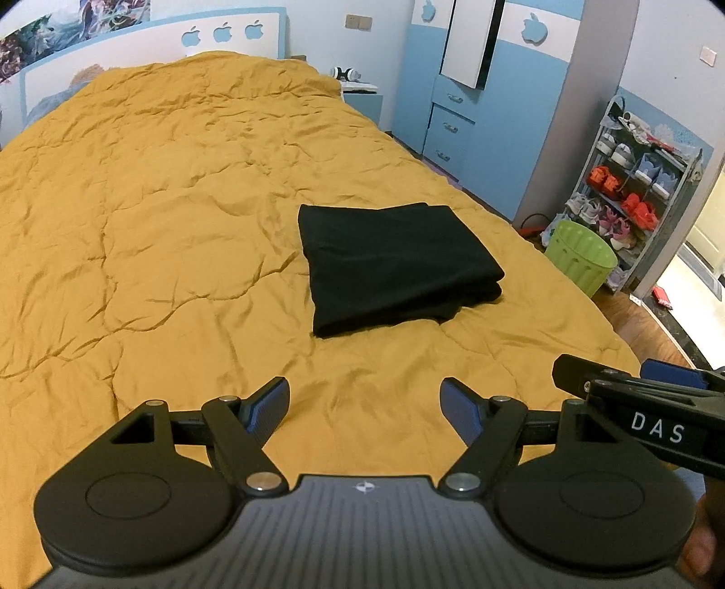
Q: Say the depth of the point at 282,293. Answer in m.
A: 0.377 m
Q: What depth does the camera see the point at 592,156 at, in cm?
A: 131.8 cm
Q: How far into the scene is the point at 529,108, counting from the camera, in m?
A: 1.237 m
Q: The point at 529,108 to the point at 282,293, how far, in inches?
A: 59.3 in
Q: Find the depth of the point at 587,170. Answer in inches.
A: 54.4 in
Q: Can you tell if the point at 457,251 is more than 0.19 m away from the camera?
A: Yes
